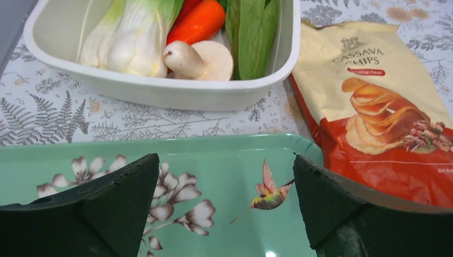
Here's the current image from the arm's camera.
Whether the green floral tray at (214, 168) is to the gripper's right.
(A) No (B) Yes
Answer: (A) No
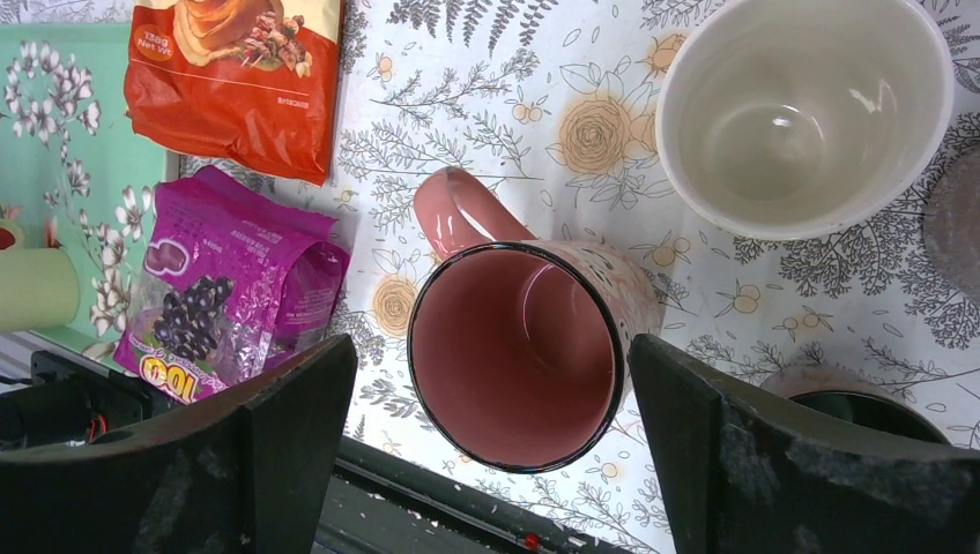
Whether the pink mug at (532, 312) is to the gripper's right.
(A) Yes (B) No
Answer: (A) Yes
